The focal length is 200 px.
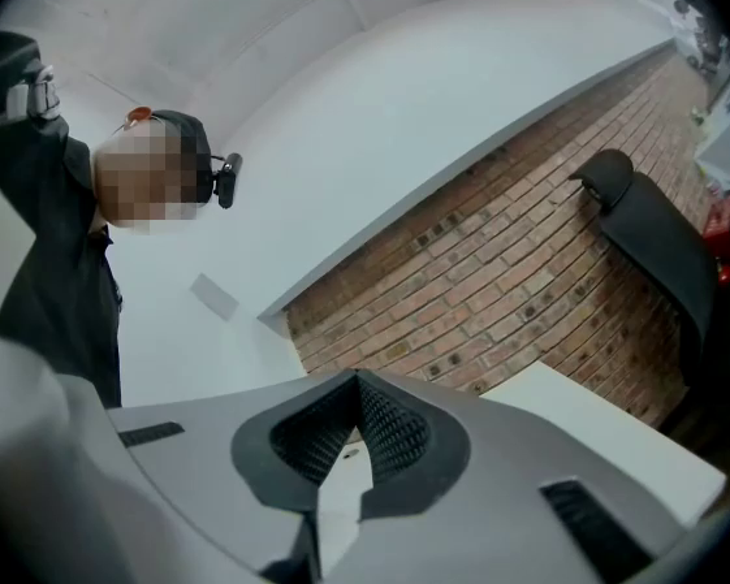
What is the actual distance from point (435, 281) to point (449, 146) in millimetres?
461

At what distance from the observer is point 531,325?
1.648 feet

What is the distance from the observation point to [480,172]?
1.960ft

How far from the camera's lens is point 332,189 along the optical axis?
0.68 meters

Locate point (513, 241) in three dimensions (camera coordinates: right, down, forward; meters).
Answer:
(0.491, -0.160, 0.544)

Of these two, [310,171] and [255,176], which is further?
[255,176]

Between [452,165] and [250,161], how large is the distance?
1.17 m

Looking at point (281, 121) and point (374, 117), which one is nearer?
point (374, 117)

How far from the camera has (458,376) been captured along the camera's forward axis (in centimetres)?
58.1

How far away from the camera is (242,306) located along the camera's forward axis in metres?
0.78

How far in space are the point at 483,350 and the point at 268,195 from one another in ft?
3.61

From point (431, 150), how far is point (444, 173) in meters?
0.09

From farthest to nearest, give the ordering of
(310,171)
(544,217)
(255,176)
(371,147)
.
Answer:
(255,176)
(310,171)
(371,147)
(544,217)

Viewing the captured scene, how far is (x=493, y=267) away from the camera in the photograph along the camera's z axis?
0.57 m

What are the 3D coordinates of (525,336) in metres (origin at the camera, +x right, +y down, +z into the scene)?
(0.494, 0.145, 0.508)

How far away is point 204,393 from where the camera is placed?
54.4 centimetres

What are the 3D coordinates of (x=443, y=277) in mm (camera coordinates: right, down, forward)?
(264, -46, 635)

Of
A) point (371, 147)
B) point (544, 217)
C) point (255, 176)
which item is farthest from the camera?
point (255, 176)

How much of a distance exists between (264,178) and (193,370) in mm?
943

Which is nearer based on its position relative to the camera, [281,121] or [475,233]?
[475,233]

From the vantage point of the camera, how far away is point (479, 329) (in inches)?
22.47

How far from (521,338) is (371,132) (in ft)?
3.02

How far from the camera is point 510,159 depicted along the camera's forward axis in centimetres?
55.0
